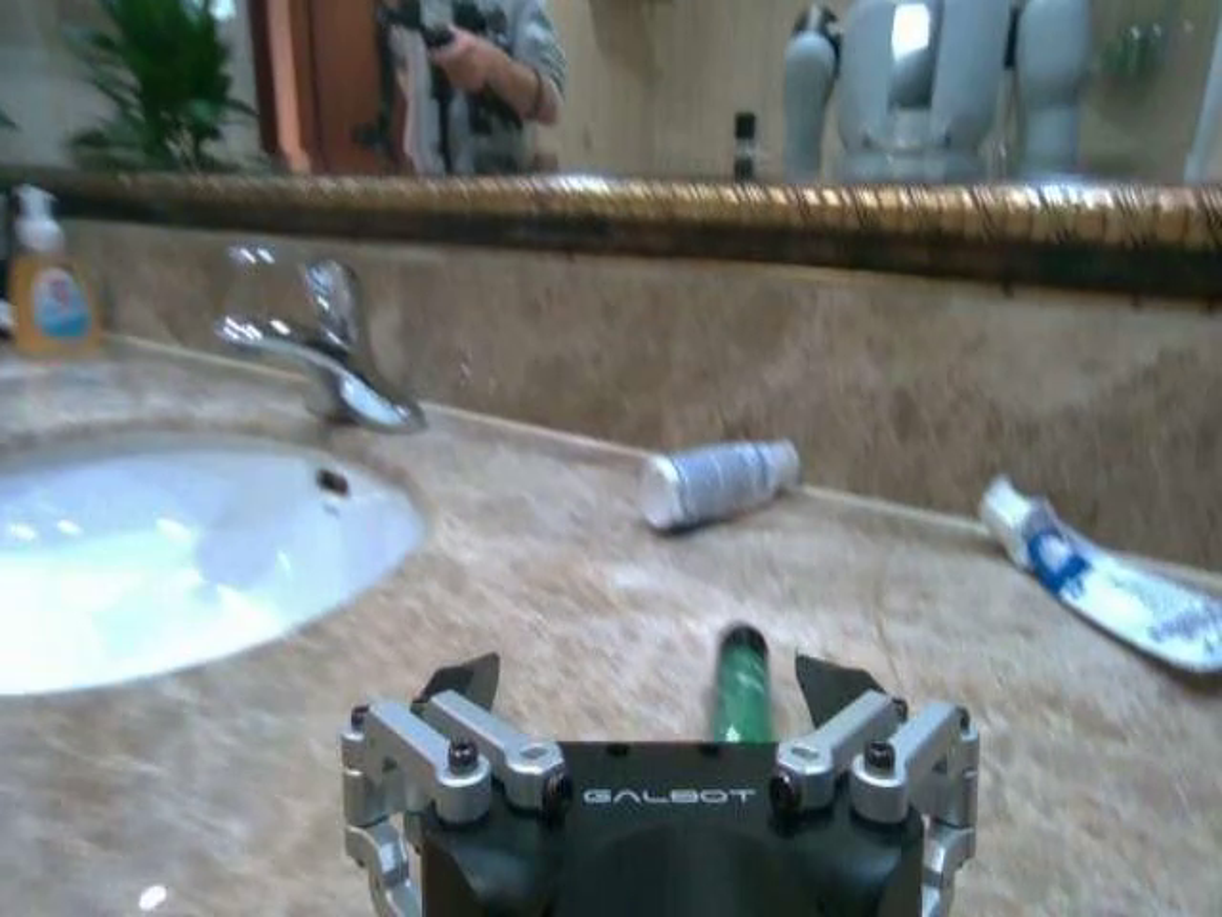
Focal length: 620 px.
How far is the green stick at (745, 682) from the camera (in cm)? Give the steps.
True span ≈ 2.4 cm
Opposite edges: (715, 682), (770, 682)
Apparent span = 770 - 715 = 55 px
Distance = focal length × true span / apparent span = 620 × 2.4 / 55 = 27.1 cm
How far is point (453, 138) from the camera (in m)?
1.38
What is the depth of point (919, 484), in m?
0.47
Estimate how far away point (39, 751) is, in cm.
24.6
